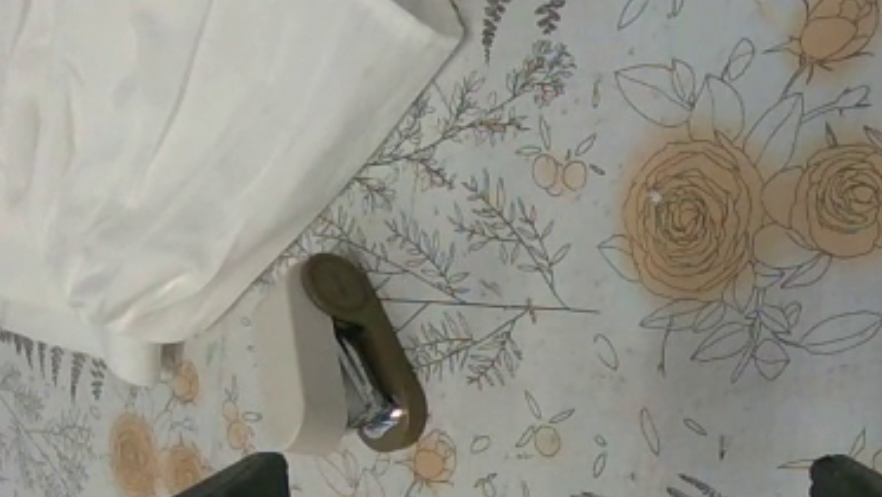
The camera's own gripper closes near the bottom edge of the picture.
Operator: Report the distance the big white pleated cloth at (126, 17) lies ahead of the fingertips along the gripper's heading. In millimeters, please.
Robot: The big white pleated cloth at (126, 17) is 206 millimeters ahead.
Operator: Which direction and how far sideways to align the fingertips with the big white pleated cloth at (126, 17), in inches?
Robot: Close to 5.7 inches to the left.
